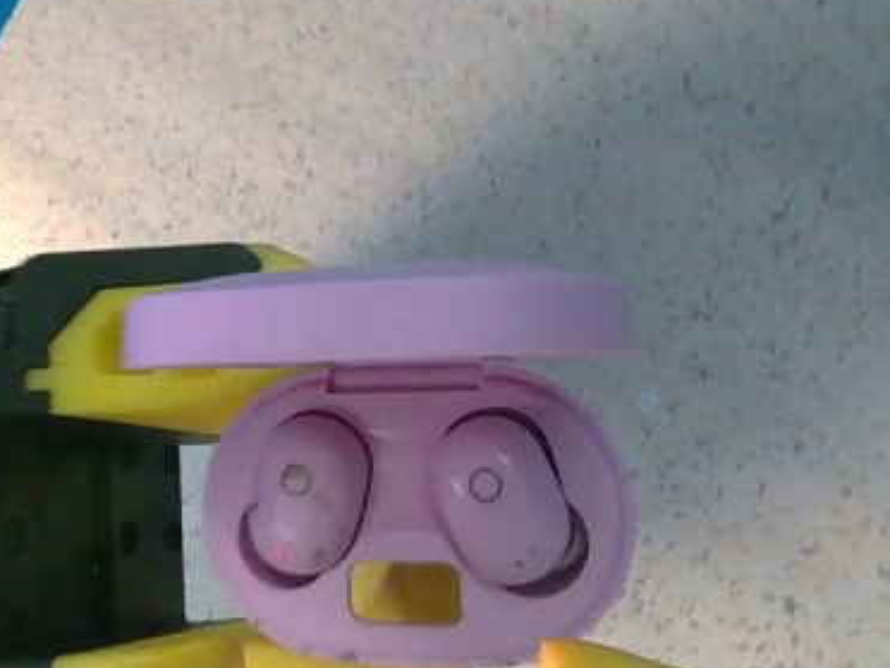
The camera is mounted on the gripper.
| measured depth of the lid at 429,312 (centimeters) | 9 |
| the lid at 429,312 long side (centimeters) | 5 |
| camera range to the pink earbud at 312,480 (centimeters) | 12 |
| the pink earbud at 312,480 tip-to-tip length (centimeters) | 2 |
